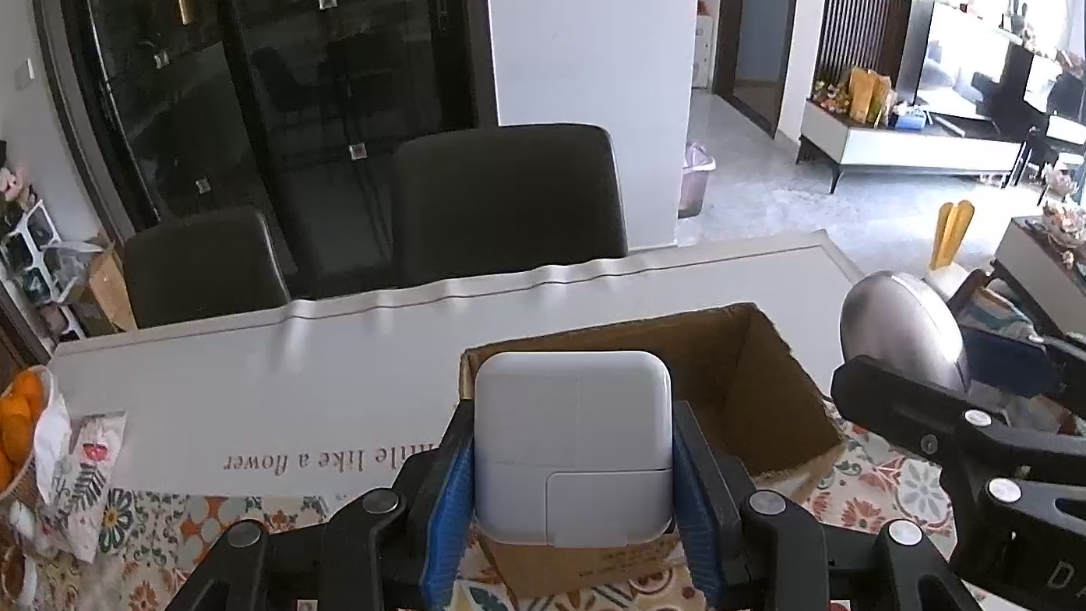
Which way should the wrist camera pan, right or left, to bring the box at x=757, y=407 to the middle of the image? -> Right.
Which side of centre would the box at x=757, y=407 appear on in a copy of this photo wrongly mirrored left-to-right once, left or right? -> Left.
